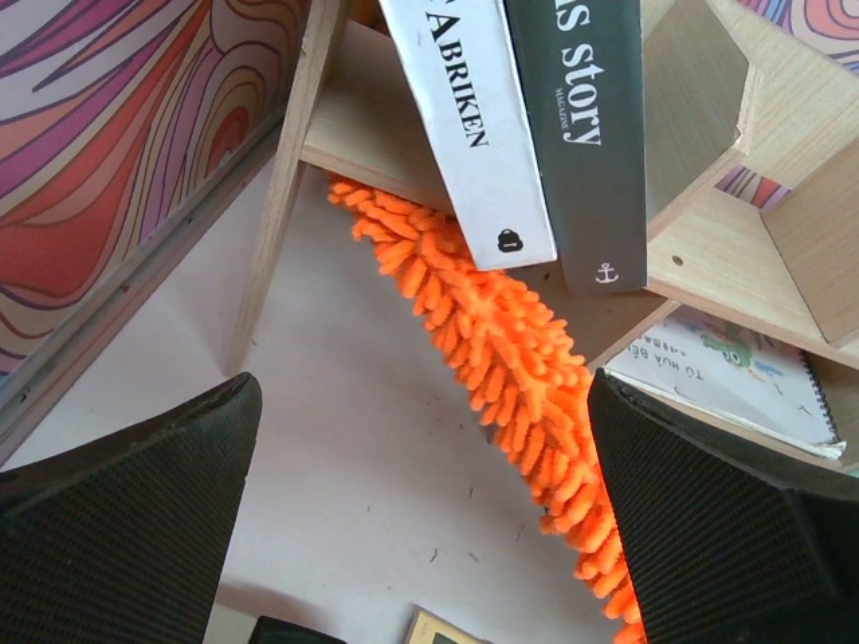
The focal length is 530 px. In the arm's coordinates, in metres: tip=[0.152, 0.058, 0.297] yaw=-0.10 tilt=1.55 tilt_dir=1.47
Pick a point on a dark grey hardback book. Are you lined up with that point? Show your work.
Dark grey hardback book: pixel (577, 47)
Where the gripper would land, going straight down: (258, 590)
Error right in the image ≈ 0.025 m
Error up in the image ≈ 0.097 m
Image right, in the arm's axes = (cos(yaw), sin(yaw)) = (cos(-0.10), sin(-0.10)) = (0.995, -0.100)
Image up, in the arm's axes = (-sin(yaw), cos(yaw)) = (0.100, 0.995)
Move = error right × image right + error up × image up = 0.025 × (0.995, -0.100) + 0.097 × (0.100, 0.995) = (0.035, 0.094) m
Goal = tip + move = (0.152, 0.058) + (0.035, 0.094) = (0.187, 0.152) m
Distance to move = √(0.035² + 0.094²) = 0.100 m
Lined up (within 0.02 m)? 0.100 ≥ 0.02, so no
